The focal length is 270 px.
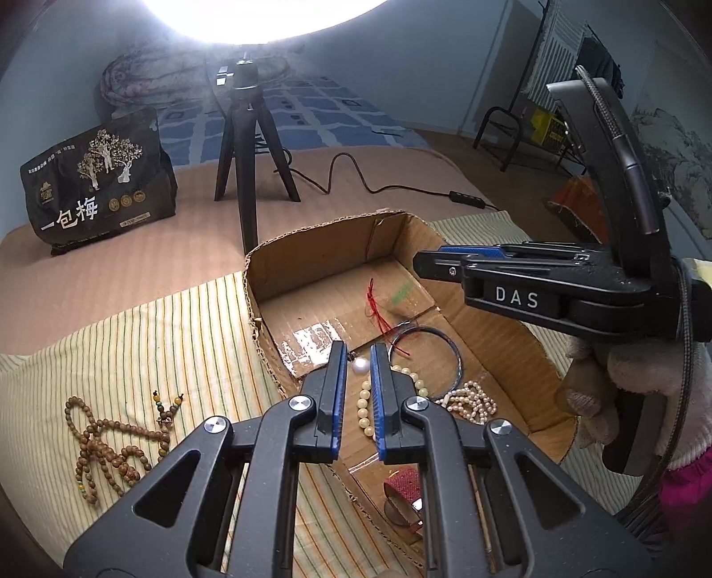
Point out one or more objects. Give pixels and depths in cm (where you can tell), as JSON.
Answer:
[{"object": "dark bangle", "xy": [458, 355]}, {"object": "black snack bag", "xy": [99, 177]}, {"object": "black tripod", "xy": [244, 147], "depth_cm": 22.2}, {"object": "white pearl", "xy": [360, 365], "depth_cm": 21.3}, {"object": "open cardboard box", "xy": [285, 263], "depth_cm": 22.0}, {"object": "brown wooden bead necklace", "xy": [102, 449]}]

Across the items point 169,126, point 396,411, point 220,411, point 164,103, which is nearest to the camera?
point 396,411

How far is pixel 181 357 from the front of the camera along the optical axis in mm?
188

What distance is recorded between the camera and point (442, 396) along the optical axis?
8.08 inches

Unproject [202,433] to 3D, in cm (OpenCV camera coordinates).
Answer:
(-4.4, 4.4, 6.0)

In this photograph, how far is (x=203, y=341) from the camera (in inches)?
7.95

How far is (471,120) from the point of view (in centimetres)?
173.9

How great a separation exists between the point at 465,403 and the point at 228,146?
13.95 inches

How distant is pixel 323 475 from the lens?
0.156 m

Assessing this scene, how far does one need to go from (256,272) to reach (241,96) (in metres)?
0.166

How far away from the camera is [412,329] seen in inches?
9.49

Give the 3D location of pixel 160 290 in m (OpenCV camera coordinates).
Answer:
(-0.198, 0.009, 0.224)

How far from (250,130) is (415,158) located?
0.388 metres

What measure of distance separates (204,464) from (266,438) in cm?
1.9

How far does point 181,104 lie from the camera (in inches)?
25.43

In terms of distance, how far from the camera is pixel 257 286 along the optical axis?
21.7 centimetres

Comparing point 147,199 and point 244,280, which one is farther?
point 147,199

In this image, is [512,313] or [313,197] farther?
[313,197]
